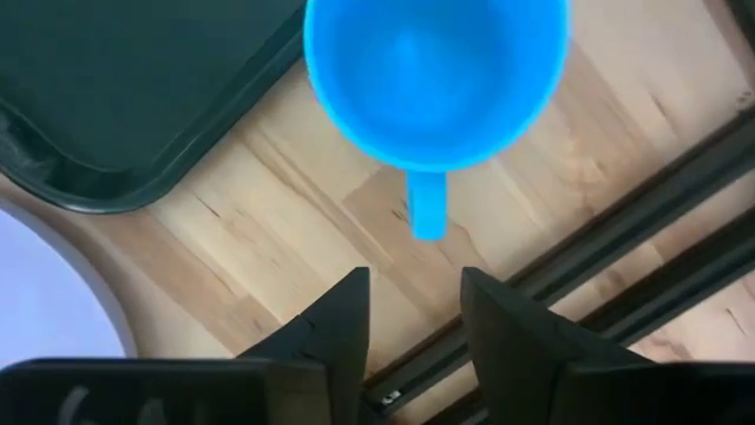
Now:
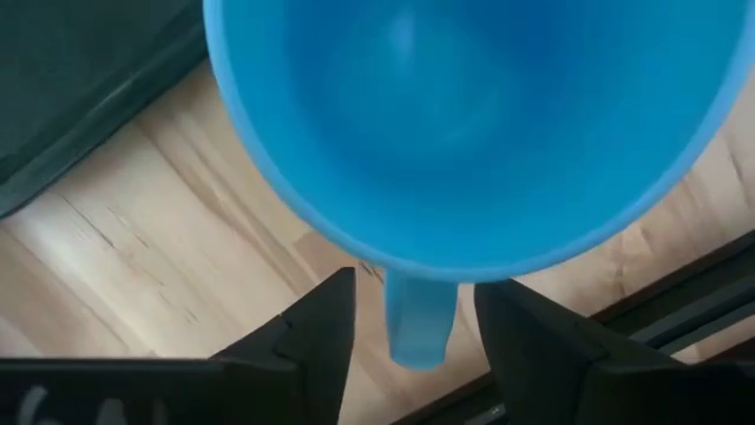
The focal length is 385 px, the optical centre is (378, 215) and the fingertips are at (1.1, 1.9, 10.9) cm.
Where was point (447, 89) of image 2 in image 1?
[439, 77]
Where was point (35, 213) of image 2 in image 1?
[168, 200]
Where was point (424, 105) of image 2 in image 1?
[424, 90]
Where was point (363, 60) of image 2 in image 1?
[382, 67]
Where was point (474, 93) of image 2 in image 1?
[457, 77]
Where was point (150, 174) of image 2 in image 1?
[242, 164]
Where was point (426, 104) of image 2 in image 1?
[425, 89]
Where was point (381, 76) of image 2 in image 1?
[394, 75]
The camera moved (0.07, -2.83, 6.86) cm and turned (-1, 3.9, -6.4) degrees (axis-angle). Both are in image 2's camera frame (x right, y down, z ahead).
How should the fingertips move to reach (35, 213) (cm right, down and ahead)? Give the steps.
Match in image 1: (168, 200)
Lens distortion: small
Corrected for the turn = (168, 200) rotated by (1, -3.9, 6.4) degrees = (136, 167)
Shift in x = 136 − 35 = 101 px
Pixels from centre = 136 − 378 = -242 px
Depth = (focal length × move right − pixels from centre × move ahead) / shift = (385 × 0.07 − (-242) × 6.86) / 101 = (26.95 − (-1660.12)) / 101 = 1687.07 / 101 = 16.7 cm
Right of the camera ≈ -15.1 cm
Down from the camera ≈ -0.1 cm
Offset = (right, down, depth) − fingertips = (-15.1, -0.1, 16.7) − (1.1, 1.9, 10.9) = (-16.2, -2.0, 5.8) cm
Would the fingertips close on that exact spot? no
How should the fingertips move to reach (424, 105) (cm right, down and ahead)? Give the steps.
Match in image 1: (424, 90)
Lens distortion: small, but the parallax is too slight for a reliable depth
Estimated depth ≈ 14.1 cm
Right of the camera = (x − centre x) × depth / focal length = (424 − 378) × 14.1 / 385 = 1.7 cm
Down from the camera = (y − centre y) × depth / focal length = (105 − 215) × 14.1 / 385 = -4.0 cm
Offset = (right, down, depth) − fingertips = (1.7, -4.0, 14.1) − (1.1, 1.9, 10.9) = (0.6, -5.9, 3.2) cm
Would the fingertips close on that exact spot? no
